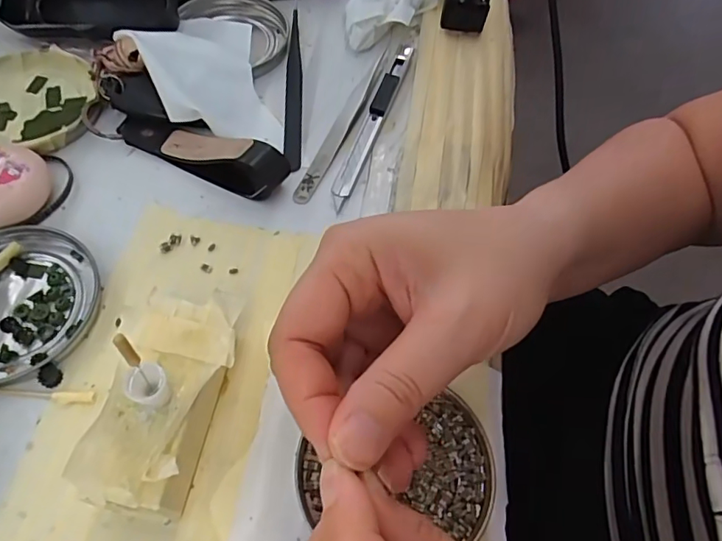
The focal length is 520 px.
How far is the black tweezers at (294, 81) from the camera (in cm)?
32.1
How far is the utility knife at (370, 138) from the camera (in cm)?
31.7
